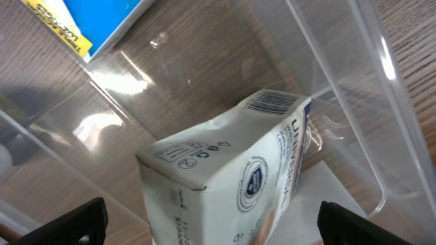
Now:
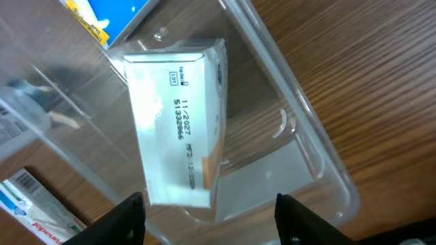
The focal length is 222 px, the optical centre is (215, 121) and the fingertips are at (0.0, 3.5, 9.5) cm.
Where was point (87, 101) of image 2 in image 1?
[61, 127]
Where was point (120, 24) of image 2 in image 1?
[107, 27]
